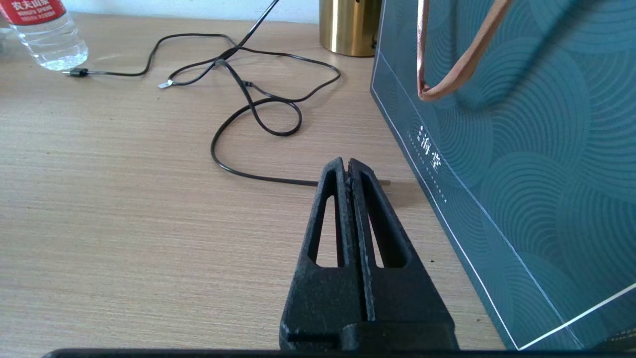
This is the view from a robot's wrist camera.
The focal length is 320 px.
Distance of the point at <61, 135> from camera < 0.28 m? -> No
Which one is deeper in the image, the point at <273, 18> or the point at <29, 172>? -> The point at <273, 18>
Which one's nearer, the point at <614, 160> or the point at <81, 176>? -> The point at <614, 160>
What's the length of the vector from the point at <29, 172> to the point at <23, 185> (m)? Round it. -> About 0.02 m
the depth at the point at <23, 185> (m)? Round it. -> About 0.31 m
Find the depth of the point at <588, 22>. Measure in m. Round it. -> About 0.13 m
